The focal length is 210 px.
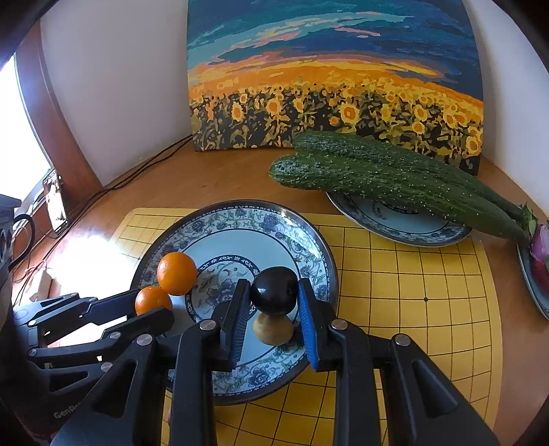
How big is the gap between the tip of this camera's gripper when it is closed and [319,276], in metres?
0.035

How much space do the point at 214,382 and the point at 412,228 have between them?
0.199 m

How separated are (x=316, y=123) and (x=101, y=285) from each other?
35.8cm

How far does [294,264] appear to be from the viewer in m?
0.163

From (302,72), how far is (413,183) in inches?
8.69

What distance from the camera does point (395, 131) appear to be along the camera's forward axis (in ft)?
0.758

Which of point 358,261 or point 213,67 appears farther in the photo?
point 213,67

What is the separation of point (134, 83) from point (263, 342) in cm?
50.5

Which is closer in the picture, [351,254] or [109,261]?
[351,254]

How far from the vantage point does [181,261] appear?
0.150 metres

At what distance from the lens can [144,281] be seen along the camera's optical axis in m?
0.164

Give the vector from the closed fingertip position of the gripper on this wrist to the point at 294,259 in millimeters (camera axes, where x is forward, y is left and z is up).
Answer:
(35, -14, 14)

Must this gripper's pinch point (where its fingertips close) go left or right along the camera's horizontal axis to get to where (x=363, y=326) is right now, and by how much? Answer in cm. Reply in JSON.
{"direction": "right", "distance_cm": 6.0}

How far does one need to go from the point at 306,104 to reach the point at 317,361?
0.298 m

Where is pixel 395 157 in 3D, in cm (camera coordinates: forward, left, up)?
(15.7, -10.7, 6.4)

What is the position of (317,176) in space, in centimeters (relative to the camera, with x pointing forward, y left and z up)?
(17.3, -3.6, 4.5)

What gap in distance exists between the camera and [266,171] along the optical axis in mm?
274

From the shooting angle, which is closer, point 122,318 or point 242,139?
point 122,318

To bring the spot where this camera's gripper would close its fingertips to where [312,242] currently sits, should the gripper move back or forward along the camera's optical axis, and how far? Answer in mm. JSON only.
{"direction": "forward", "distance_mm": 32}

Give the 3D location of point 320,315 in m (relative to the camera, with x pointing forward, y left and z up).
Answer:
(0.086, -0.020, -0.038)

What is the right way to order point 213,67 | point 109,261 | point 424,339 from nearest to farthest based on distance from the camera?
point 424,339, point 109,261, point 213,67

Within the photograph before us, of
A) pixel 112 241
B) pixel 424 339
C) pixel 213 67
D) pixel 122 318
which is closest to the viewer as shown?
pixel 424 339

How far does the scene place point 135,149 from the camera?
38.8cm

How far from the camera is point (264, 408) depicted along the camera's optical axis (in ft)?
0.328

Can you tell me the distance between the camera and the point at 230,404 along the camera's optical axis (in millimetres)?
88

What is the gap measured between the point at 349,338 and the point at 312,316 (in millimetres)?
20

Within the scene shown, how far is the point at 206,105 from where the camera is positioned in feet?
1.006
